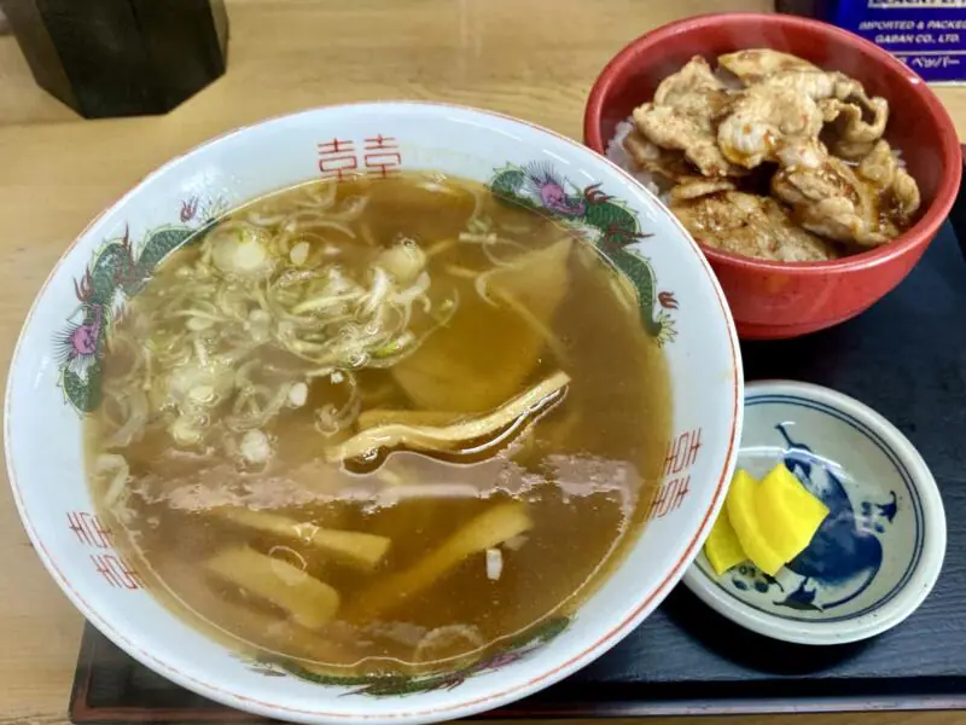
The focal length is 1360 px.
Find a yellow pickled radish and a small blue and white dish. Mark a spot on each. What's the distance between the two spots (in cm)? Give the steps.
Yellow pickled radish: pixel (750, 523), depth ≈ 46.0 cm
Small blue and white dish: pixel (854, 533), depth ≈ 47.7 cm
Offset in the image plane ≈ 4.0 cm
Depth offset = 47.7 - 46.0 = 1.7 cm
Distance = √(offset in the image plane² + depth offset²) = √(4.0² + 1.7²) = 4.3 cm
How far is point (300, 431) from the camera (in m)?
0.461
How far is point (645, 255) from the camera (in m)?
0.470
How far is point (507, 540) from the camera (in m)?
0.436
